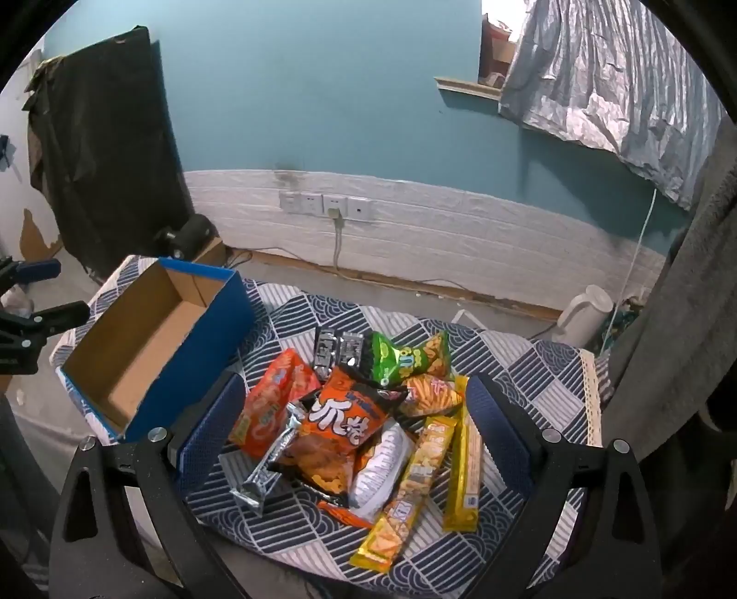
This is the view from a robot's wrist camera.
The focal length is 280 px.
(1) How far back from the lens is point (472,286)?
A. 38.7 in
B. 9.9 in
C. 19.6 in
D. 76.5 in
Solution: A
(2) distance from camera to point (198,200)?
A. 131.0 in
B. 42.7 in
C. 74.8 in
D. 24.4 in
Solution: B
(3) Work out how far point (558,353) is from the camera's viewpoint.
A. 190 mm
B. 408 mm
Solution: B
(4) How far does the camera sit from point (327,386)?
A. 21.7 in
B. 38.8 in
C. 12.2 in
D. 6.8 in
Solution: C
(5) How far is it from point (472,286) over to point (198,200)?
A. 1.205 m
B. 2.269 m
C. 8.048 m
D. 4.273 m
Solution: A
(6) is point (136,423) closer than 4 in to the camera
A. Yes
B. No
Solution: B
